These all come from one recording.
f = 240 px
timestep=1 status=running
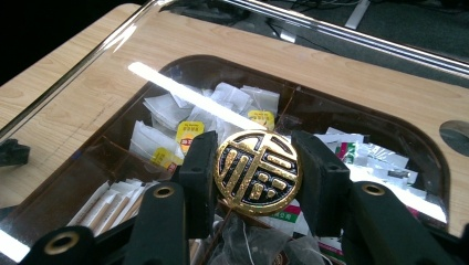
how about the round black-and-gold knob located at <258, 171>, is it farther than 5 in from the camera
Nope.

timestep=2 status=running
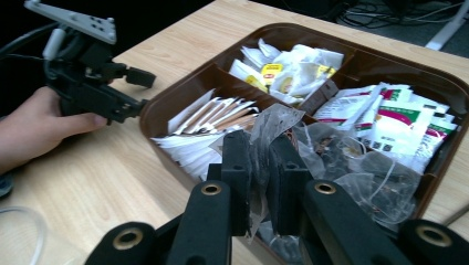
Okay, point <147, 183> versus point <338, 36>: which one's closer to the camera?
Point <147, 183>.

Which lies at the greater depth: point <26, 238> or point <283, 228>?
Point <26, 238>.

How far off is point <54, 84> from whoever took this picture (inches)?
10.0 in.

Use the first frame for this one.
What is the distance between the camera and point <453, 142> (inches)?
10.1 in.

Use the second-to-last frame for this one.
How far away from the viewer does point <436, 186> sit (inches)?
6.7 in.

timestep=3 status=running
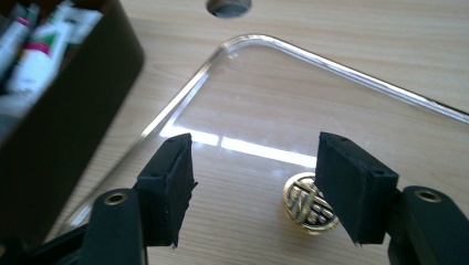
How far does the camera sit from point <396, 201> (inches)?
2.6 in.

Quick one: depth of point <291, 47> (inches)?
8.8 in.

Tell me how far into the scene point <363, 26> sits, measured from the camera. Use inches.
9.2 in.

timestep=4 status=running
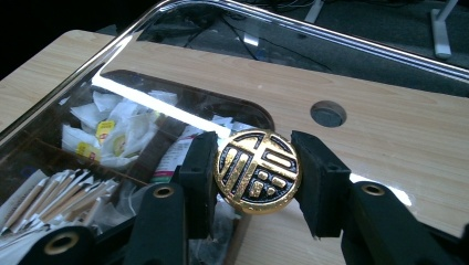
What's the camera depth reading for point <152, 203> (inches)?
2.5 in.

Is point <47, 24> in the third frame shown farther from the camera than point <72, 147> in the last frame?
Nope.

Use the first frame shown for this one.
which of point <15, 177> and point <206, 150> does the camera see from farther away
Point <15, 177>.

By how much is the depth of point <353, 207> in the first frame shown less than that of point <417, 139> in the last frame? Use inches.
9.4 in.

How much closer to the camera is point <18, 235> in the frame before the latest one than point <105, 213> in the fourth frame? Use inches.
3.1 in.

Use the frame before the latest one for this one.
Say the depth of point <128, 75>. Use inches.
7.9 in.

